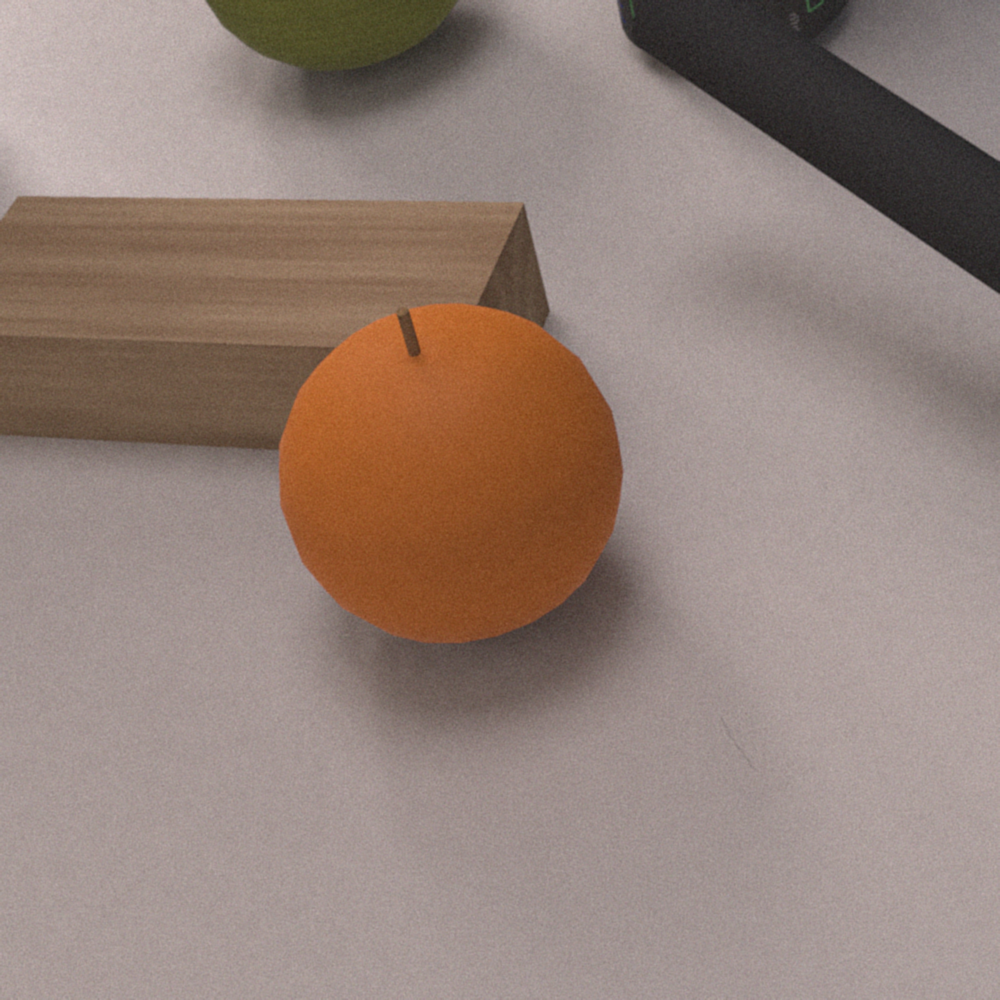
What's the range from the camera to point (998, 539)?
The scene depth at point (998, 539) is 18.0 inches.
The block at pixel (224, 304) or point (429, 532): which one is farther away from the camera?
Of the block at pixel (224, 304) and point (429, 532), the one sitting further away is the block at pixel (224, 304).
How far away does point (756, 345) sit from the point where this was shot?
The camera's distance to point (756, 345) comes out to 20.3 inches.
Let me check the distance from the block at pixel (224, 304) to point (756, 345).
Taking depth into account, the block at pixel (224, 304) and point (756, 345) are 4.7 inches apart.
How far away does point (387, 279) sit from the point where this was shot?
Point (387, 279) appears at a camera distance of 20.0 inches.
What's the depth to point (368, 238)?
The estimated depth of point (368, 238) from the camera is 20.5 inches.
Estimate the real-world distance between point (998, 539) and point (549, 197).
Between point (998, 539) and point (549, 197), the distance is 6.6 inches.
